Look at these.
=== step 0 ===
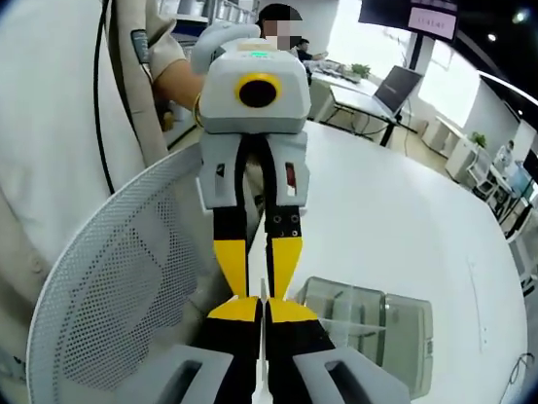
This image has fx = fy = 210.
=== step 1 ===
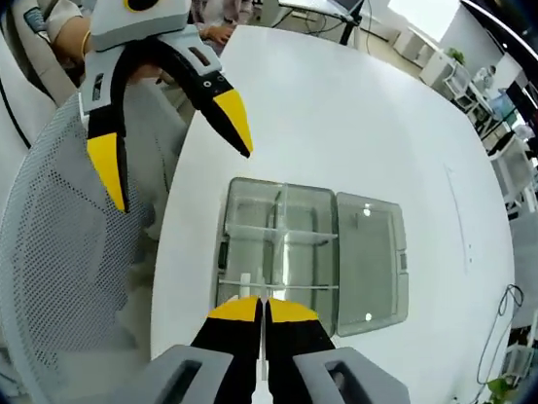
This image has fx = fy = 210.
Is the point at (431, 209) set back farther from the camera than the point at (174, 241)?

Yes.

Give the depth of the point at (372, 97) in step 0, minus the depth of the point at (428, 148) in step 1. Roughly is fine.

516 mm.

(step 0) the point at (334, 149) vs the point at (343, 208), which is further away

The point at (334, 149).

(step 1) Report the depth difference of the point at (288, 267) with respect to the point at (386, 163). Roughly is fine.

About -94 mm.

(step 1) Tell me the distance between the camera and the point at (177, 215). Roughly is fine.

About 232 mm.

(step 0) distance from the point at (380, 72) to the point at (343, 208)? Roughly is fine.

About 4593 mm.

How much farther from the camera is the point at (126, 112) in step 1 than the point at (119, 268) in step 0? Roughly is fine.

34 mm.

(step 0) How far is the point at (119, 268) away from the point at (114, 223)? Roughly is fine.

About 44 mm.

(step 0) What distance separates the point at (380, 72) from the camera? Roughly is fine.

About 3278 mm.

